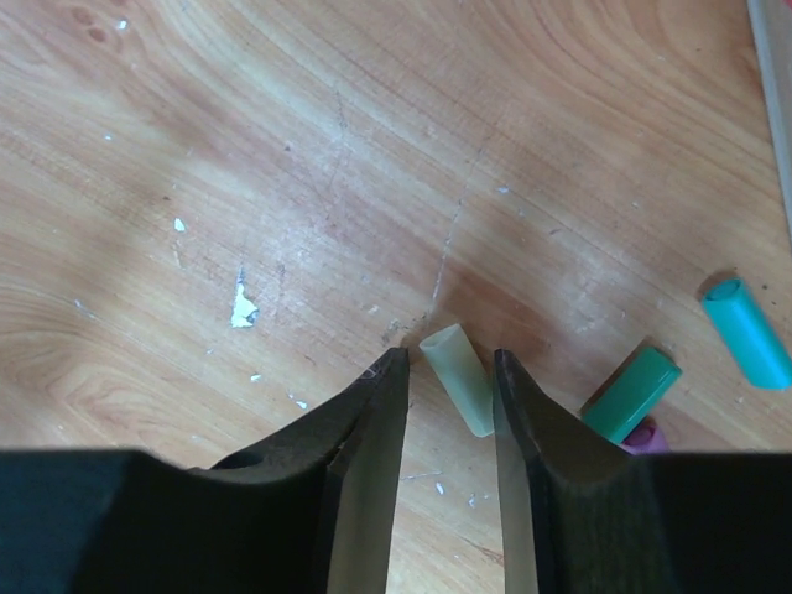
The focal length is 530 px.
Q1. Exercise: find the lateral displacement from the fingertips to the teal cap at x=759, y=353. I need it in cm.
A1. Centering the tool tip on the teal cap at x=759, y=353 calls for a sideways translation of 8.1 cm right.

